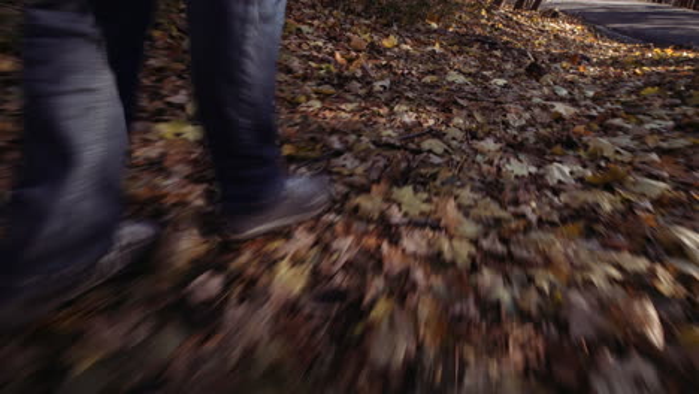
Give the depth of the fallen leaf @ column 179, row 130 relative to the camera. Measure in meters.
1.18 m
